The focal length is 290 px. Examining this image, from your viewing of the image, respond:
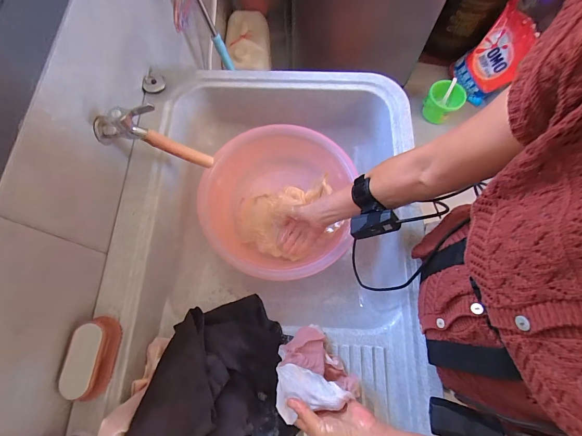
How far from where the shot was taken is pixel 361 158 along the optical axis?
0.769 metres

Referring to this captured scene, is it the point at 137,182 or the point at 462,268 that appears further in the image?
the point at 137,182

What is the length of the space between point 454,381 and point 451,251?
17.5 centimetres

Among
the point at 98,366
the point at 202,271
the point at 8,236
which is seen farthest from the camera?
the point at 202,271

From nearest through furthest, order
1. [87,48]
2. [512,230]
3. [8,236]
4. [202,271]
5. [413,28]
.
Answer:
[512,230] → [8,236] → [87,48] → [202,271] → [413,28]

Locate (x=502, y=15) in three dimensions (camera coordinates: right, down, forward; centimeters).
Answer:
(100.9, -96.5, 140.2)

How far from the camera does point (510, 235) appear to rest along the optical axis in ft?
0.783

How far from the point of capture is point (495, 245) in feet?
0.825

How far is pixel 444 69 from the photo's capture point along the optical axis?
1.673m

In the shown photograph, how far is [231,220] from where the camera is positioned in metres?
0.699

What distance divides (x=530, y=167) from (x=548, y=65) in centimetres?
6.8

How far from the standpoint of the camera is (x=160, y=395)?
1.403 feet

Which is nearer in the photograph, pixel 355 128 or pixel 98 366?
pixel 98 366

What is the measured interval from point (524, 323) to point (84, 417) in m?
0.571

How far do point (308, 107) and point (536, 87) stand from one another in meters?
0.539

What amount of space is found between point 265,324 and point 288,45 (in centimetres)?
163.2

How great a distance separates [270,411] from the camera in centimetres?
46.1

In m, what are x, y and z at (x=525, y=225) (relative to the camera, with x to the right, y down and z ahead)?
(0.182, 0.006, 0.228)

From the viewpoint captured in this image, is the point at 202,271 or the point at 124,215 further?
the point at 202,271

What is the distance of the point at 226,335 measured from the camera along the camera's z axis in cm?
49.8

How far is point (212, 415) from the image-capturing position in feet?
1.348

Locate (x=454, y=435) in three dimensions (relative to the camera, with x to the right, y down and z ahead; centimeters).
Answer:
(17.4, 23.2, 31.3)

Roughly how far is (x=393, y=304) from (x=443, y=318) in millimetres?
176
